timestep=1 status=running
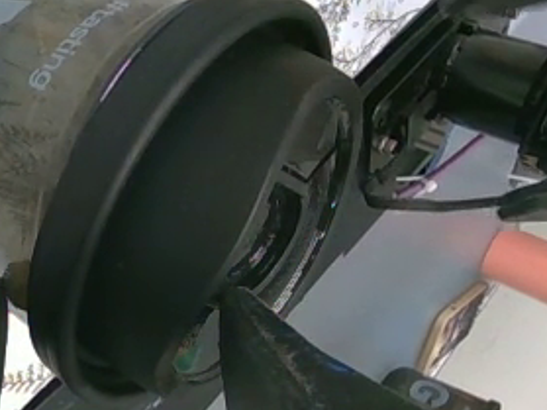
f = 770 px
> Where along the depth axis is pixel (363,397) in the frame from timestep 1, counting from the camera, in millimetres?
94 millimetres
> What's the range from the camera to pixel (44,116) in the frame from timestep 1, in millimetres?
128 millimetres
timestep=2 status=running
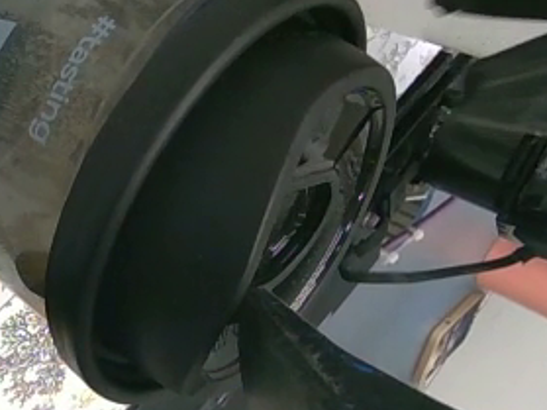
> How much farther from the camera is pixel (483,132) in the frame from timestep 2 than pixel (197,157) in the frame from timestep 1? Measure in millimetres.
396 millimetres
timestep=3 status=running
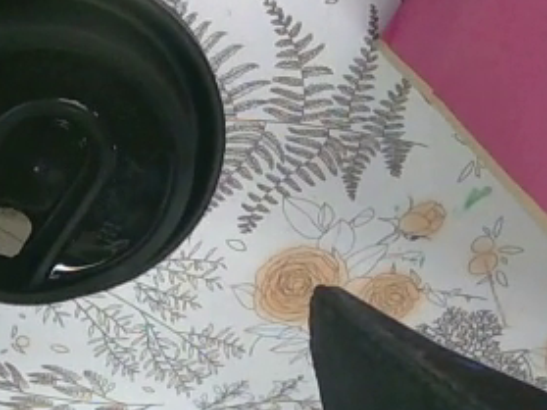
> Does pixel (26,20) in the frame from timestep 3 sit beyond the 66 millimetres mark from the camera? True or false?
True
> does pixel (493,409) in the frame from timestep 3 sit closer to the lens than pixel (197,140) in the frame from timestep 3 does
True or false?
True
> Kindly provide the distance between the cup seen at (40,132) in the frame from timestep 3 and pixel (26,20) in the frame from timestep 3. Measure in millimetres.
25 millimetres
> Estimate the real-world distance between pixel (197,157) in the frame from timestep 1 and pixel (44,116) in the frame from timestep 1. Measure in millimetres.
29 millimetres
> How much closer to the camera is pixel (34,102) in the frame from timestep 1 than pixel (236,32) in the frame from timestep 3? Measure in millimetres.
146 millimetres
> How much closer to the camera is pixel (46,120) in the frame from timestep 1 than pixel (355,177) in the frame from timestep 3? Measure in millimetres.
190 millimetres
